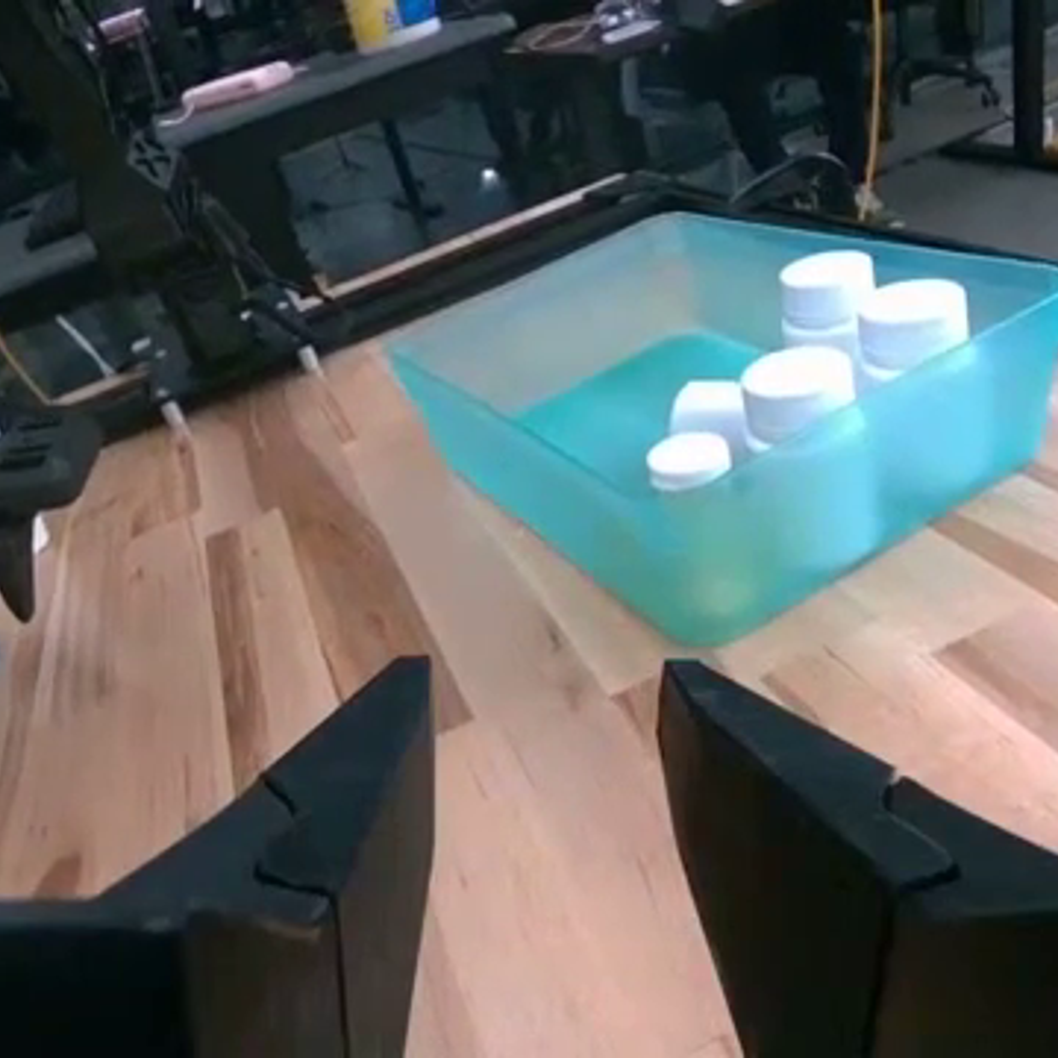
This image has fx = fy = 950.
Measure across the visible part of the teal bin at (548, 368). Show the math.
Physical span: about 22.5 cm
Edge pixels: (509, 510), (1045, 268)
Span in the image = sqrt((1045 - 509)^2 + (510 - 268)^2) = 588 px
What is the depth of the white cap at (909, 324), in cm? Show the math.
Physical span: about 3.7 cm
Edge pixels: (859, 324), (968, 324)
Span in the image = 968 - 859 = 109 px
Depth = focal length * physical span / span in the image = 950 * 3.7 / 109 = 32.2 cm
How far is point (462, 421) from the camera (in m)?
0.437
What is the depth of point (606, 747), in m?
0.307
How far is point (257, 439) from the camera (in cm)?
63.2
